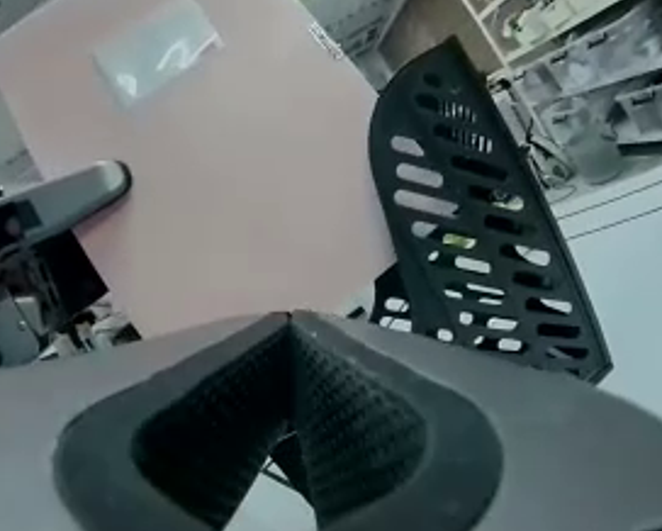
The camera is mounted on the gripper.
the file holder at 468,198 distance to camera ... 9.8 inches
